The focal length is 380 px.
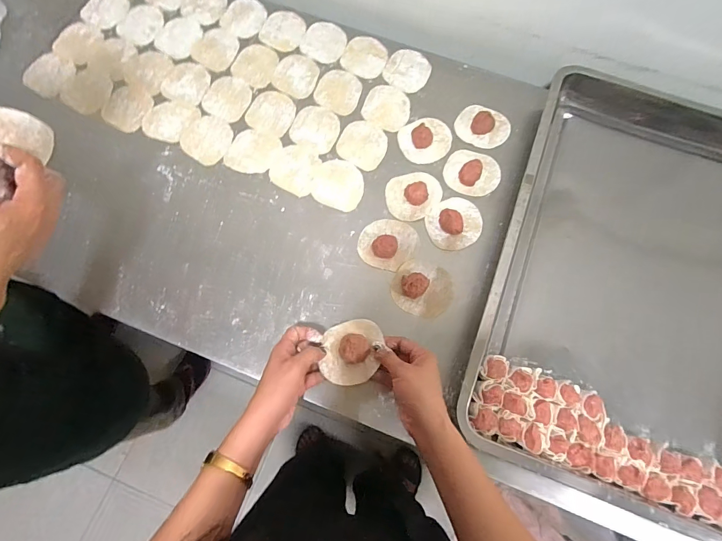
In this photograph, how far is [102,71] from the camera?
2.036 feet

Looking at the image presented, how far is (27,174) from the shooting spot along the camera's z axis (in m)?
0.34

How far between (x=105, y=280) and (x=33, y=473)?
1.140 feet

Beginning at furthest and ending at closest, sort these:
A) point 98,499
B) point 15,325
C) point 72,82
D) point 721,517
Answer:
point 98,499 → point 72,82 → point 15,325 → point 721,517

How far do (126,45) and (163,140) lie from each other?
7.85 inches

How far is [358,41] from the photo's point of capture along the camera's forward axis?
26.28 inches

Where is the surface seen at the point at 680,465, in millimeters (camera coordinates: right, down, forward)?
(364, 222, 437)

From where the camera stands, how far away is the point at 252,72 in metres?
0.64

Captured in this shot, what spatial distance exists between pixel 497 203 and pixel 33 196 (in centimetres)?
54.9

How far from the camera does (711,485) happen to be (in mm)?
426

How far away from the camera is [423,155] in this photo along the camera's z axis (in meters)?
0.59

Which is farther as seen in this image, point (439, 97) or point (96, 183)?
point (439, 97)

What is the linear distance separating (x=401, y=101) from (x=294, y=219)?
267mm

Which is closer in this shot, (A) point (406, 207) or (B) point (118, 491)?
(A) point (406, 207)

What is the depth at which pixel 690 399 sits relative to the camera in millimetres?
501

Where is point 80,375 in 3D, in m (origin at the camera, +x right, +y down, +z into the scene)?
(-0.484, 0.182, 0.662)

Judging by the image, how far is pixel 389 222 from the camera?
559 millimetres

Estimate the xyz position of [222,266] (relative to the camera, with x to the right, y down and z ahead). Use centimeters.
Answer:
(-19.4, -0.6, 53.7)

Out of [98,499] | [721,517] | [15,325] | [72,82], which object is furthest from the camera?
[98,499]

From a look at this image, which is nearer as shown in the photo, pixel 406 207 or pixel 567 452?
pixel 567 452

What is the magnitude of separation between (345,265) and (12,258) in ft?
1.14

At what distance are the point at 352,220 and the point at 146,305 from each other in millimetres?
302

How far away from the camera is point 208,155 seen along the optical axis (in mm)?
587
